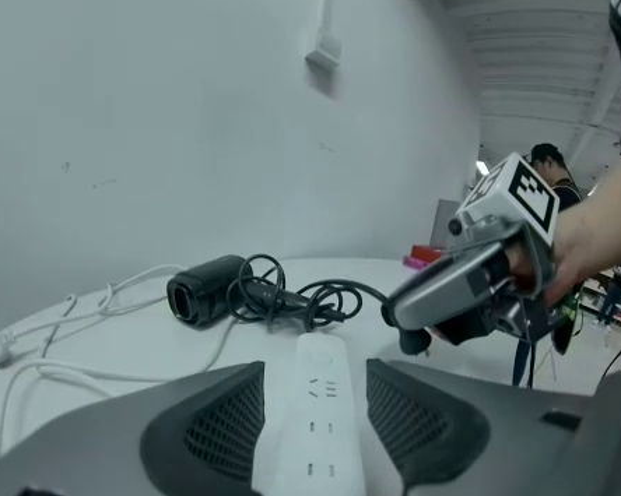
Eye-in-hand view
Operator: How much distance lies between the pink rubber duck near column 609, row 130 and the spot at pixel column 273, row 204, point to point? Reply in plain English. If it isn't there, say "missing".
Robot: missing
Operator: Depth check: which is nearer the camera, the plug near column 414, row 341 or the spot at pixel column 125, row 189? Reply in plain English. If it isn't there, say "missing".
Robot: In the depth comparison of the plug near column 414, row 341 and the spot at pixel column 125, row 189, the closer one is the plug near column 414, row 341.
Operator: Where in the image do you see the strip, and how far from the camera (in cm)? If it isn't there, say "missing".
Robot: column 311, row 451, 9.4 cm
